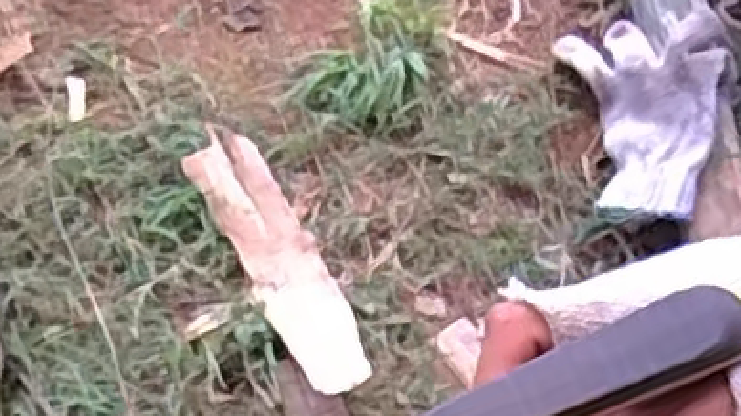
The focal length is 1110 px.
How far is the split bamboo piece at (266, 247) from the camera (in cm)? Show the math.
Endpoints: (209, 130), (353, 390)
Real size: about 20.3 cm
Apparent size = sqrt((353 - 209)^2 + (390 - 130)^2) = 297 px
Distance from the camera = focal length * real size / apparent size = 1110 * 20.3 / 297 = 75.9 cm
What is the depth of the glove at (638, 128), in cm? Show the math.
Endpoints: (628, 20), (628, 221)
Real size: about 14.8 cm
Apparent size = 221 - 20 = 201 px
Distance from the camera = focal length * real size / apparent size = 1110 * 14.8 / 201 = 81.7 cm
